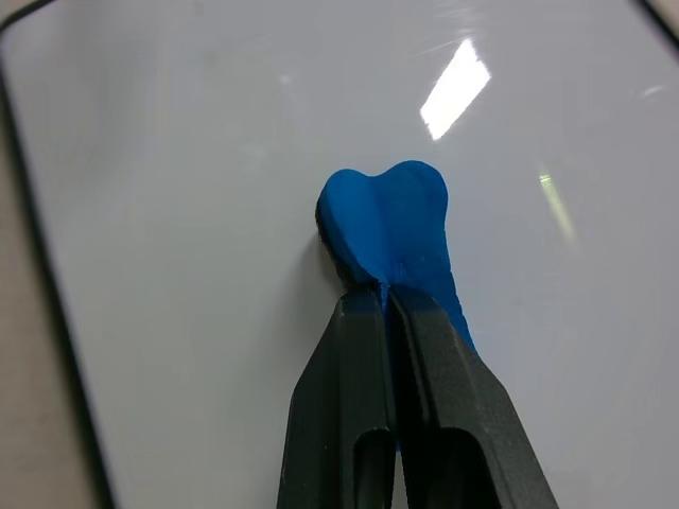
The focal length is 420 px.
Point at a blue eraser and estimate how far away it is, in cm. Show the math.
Location: (383, 222)
Endpoints: (338, 271), (447, 252)
Size in the image = √((447 - 338)² + (271 - 252)²) = 111 px
Real size ≈ 2.8 cm
Distance from the camera = focal length · real size / size in the image = 420 · 2.8 / 111 = 10.6 cm
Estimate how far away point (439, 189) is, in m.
0.11
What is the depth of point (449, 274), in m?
0.10
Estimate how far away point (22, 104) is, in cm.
14.5
